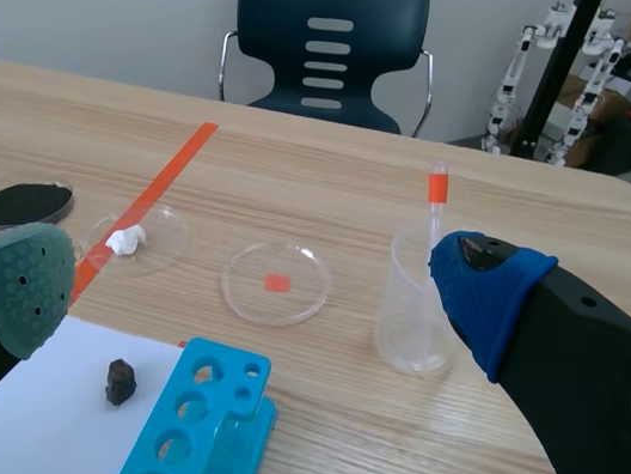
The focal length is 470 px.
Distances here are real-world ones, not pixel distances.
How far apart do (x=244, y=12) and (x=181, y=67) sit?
0.356 m

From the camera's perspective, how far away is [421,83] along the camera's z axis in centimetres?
171.3

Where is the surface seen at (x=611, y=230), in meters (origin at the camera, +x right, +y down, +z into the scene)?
(0.322, -0.007, 0.517)

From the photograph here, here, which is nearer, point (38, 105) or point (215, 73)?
point (38, 105)

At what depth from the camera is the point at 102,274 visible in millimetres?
393

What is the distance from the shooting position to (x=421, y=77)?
1.696m

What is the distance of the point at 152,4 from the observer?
120.9 cm

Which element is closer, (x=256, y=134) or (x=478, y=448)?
(x=478, y=448)

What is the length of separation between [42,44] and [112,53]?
0.574 feet

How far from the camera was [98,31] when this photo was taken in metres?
1.214

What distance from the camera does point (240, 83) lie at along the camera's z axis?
56.11 inches

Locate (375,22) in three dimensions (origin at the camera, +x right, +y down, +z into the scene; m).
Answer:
(0.141, -0.503, 1.096)

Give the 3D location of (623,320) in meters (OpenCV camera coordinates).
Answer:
(0.046, 0.013, 0.072)

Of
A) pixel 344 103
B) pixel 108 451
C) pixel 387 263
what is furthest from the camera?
pixel 344 103

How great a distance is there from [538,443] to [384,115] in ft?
3.434

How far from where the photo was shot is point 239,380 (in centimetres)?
25.5

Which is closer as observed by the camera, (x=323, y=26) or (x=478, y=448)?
(x=478, y=448)

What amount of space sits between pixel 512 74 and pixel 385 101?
0.451 metres

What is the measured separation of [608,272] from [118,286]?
0.460m

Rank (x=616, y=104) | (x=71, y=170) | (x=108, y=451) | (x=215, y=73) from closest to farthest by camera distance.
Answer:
1. (x=108, y=451)
2. (x=71, y=170)
3. (x=215, y=73)
4. (x=616, y=104)

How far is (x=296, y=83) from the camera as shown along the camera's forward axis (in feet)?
4.107

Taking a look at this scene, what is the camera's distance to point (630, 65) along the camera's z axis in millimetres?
2012

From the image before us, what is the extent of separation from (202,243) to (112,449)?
0.642 feet
